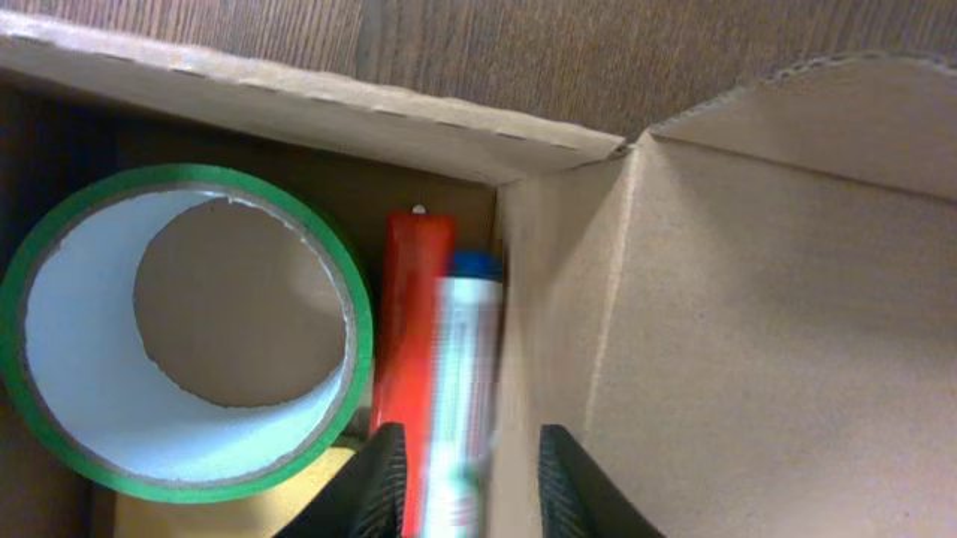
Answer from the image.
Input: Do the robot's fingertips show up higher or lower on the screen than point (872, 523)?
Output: Higher.
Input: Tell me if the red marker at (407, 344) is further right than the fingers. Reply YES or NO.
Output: NO.
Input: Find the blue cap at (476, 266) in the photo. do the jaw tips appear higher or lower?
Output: Lower.
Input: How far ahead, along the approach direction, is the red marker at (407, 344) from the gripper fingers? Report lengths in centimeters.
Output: 5.4 centimeters.
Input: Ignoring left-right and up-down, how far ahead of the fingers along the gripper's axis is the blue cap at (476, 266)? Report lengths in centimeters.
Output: 7.0 centimeters.
